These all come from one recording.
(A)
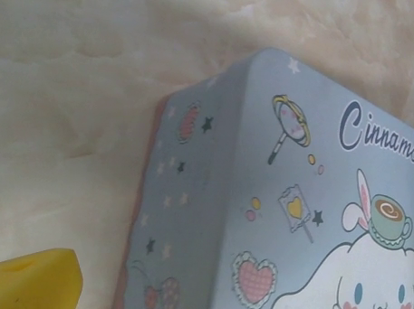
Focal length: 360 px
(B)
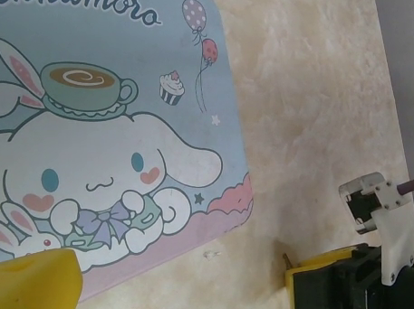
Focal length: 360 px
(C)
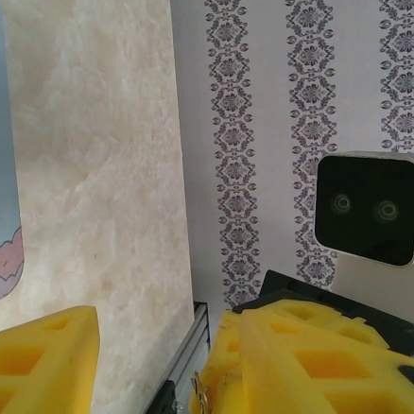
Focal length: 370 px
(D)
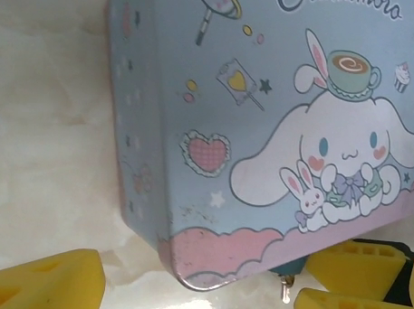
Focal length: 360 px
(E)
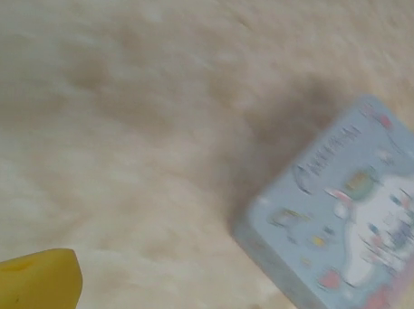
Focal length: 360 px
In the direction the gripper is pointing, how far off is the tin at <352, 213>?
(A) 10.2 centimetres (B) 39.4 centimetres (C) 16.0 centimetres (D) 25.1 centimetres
C
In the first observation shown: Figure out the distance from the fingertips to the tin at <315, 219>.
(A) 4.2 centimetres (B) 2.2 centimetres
A
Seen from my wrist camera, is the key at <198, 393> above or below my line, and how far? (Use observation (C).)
Down: 1.8 centimetres
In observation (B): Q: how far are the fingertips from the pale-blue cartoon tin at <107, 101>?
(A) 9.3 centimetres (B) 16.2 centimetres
A
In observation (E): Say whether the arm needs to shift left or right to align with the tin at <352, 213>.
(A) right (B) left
A
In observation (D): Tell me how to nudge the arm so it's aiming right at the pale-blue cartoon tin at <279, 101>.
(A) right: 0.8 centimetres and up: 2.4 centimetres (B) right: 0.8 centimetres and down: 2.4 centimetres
A
